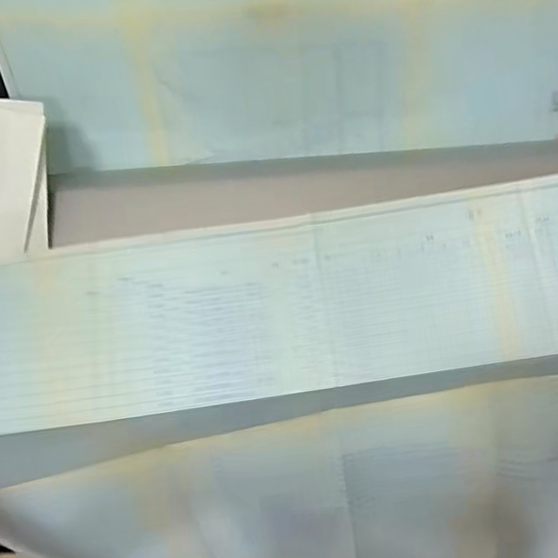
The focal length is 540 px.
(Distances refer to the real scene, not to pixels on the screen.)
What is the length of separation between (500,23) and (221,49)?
373mm

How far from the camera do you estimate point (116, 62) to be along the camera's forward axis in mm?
777

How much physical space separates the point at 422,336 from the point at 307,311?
94 mm

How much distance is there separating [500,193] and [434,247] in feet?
0.233

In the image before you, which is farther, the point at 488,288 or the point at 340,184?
the point at 340,184

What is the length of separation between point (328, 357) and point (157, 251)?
0.166 metres

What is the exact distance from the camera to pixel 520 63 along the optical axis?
29.79 inches

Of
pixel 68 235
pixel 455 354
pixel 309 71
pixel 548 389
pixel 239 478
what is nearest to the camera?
pixel 455 354

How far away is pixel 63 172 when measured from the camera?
31.83 inches

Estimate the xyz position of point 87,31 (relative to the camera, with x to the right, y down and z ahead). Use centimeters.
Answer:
(-23.7, -30.7, 76.6)

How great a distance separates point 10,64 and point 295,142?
37.4 centimetres

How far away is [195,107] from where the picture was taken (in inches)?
31.09

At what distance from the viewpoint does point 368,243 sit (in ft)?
1.443

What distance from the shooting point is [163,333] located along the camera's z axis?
0.440m

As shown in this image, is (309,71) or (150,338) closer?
(150,338)

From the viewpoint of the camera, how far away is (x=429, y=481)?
0.585m

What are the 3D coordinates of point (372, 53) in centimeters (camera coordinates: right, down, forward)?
(13.1, -29.7, 76.0)

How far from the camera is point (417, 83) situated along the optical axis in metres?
0.768

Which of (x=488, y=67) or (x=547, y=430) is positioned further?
(x=488, y=67)

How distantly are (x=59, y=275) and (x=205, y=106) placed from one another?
16.06 inches

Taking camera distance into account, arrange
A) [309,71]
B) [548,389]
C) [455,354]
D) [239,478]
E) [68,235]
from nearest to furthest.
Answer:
[455,354] → [548,389] → [239,478] → [68,235] → [309,71]

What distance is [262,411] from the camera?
1.791ft

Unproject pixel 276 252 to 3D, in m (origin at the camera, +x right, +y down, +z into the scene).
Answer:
(0.001, -0.019, 0.449)
